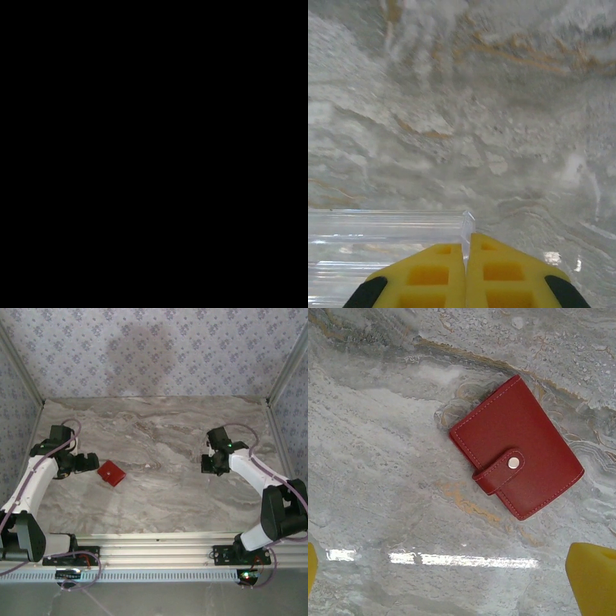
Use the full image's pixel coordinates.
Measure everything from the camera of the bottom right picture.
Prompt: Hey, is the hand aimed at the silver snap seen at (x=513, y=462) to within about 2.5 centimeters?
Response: No.

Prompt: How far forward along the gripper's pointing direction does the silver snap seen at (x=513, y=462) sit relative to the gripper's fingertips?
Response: 11.6 centimeters.

